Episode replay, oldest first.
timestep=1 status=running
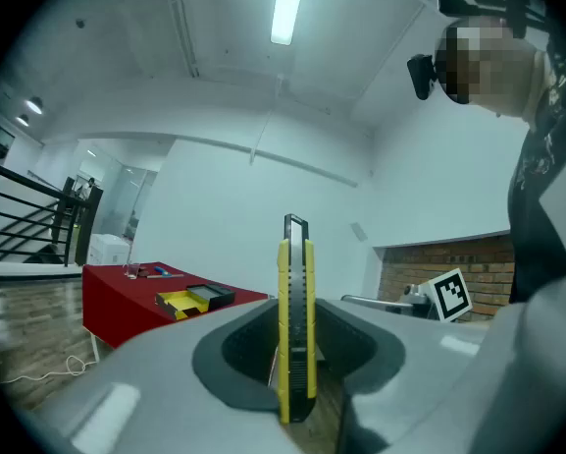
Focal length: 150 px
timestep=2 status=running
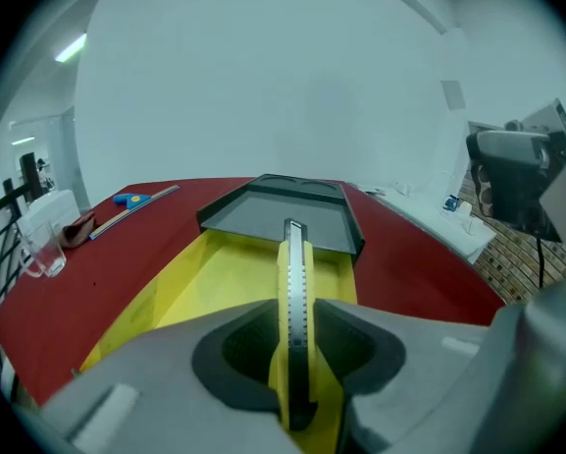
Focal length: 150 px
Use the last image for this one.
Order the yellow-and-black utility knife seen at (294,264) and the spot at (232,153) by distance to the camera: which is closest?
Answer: The yellow-and-black utility knife seen at (294,264)
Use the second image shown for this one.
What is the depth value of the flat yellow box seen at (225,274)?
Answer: 0.20m
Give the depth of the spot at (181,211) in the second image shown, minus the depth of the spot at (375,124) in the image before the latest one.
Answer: -1.27m
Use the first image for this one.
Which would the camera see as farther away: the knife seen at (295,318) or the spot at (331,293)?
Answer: The spot at (331,293)
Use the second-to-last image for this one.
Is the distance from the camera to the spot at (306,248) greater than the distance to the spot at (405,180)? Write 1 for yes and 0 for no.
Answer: 0
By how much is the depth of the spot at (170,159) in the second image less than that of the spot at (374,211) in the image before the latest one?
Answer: 0.91m
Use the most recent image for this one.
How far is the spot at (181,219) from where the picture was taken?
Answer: 0.32m
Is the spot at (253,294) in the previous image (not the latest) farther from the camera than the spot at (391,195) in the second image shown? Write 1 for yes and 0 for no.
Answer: 1
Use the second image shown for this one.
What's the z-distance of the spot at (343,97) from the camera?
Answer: 0.53m
